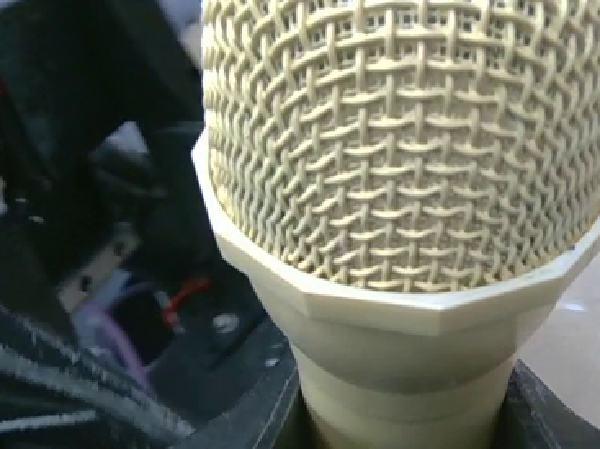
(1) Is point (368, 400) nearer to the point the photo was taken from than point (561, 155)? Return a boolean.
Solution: false
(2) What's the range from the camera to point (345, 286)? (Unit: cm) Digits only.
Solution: 7.4
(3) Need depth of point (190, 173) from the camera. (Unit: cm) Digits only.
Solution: 26.0
